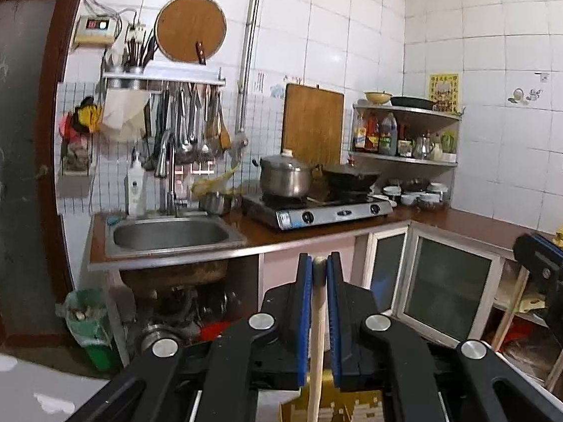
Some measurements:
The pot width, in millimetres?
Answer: ~246 millimeters
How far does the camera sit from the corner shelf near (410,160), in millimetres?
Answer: ~1867 millimeters
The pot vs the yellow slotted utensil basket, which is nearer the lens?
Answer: the yellow slotted utensil basket
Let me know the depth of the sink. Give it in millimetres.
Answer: ~1056 millimeters
